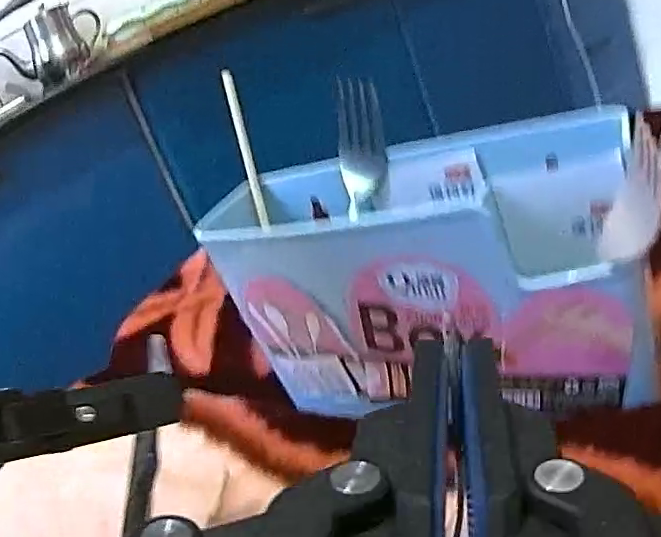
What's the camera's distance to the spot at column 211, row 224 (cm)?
29.2 centimeters
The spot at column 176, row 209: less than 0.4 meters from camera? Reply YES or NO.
NO
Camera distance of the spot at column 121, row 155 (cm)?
78.0 centimeters
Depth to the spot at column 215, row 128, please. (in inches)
33.3 inches
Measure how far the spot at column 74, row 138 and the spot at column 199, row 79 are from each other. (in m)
0.195 meters
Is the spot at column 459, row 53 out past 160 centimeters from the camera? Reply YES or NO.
NO
